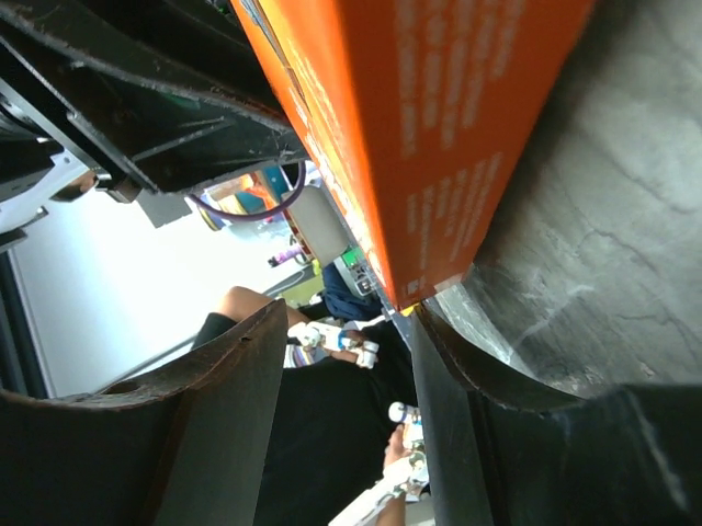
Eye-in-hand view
depth reading for the spot at [632, 359]	70 mm
direct distance the spot at [208, 166]–the spot at [493, 458]	171 mm
estimated depth of the spot at [138, 267]	2741 mm
